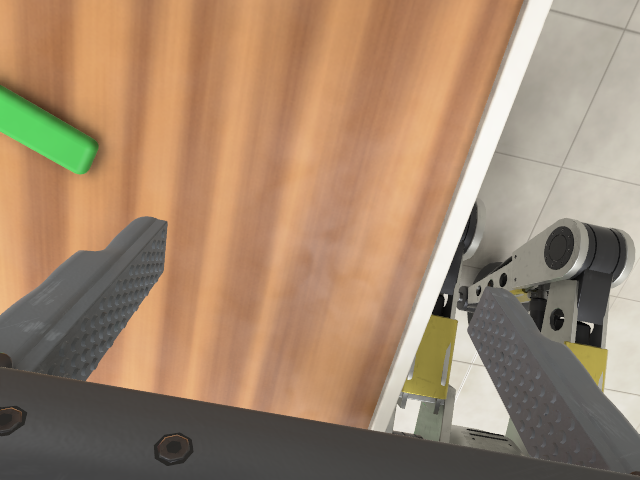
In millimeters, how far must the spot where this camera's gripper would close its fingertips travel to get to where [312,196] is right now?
139

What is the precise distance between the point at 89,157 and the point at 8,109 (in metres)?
0.05

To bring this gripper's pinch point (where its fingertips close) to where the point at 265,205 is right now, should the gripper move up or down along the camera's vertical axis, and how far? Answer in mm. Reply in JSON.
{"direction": "up", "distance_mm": 36}

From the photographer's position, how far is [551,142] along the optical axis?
3.287 feet

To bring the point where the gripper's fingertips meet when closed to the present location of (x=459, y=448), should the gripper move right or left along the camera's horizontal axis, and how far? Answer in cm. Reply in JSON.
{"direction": "right", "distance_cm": 1.9}

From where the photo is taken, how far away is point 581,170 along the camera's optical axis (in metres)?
1.03

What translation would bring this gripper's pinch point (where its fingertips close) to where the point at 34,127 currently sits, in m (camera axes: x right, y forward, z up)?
(-0.171, 0.104, 0.080)

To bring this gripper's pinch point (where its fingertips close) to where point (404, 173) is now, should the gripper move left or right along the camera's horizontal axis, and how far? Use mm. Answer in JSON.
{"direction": "right", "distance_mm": 52}

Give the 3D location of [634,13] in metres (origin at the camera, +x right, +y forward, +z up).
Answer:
(0.649, 0.893, 0.467)

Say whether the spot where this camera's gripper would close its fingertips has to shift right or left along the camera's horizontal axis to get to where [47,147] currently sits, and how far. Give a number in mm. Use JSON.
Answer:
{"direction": "left", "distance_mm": 166}

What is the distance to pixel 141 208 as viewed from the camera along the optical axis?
0.948ft

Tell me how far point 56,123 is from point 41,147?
18mm

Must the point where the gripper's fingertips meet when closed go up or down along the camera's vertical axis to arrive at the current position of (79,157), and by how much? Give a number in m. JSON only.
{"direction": "up", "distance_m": 0.064}

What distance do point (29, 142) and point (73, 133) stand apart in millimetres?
27

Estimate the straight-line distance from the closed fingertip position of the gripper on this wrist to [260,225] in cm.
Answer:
14.9

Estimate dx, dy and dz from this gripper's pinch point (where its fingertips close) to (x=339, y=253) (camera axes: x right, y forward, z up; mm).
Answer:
(12, 149, 4)

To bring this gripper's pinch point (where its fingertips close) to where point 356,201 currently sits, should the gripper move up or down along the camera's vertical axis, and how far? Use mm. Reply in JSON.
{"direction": "up", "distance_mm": 39}

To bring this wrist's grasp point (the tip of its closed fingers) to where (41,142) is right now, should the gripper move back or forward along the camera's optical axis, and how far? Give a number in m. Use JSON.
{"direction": "forward", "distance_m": 0.108}

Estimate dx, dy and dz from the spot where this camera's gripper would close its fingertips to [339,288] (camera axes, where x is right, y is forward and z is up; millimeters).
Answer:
(12, 161, -22)

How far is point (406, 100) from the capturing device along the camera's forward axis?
25.9 centimetres
